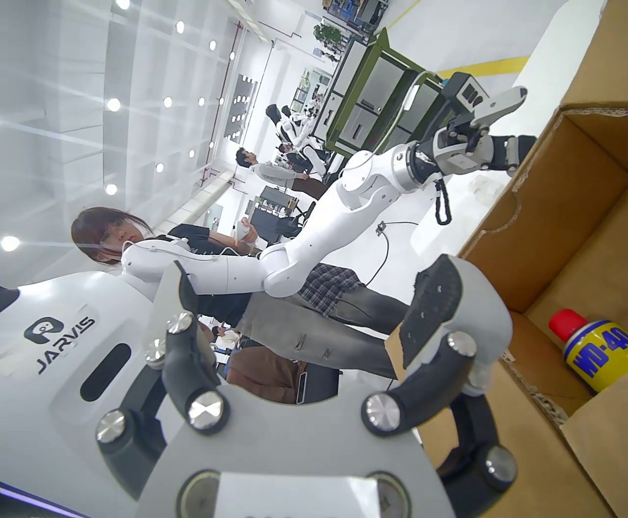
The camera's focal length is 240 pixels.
Where along the depth axis is the surface at 467,403, counting from the camera? Around 7 cm
Along the viewing direction, how far away is the surface at 135,303? Around 32 cm
Length of the straight line joining the surface at 162,137 and the surface at 135,303? Around 541 cm
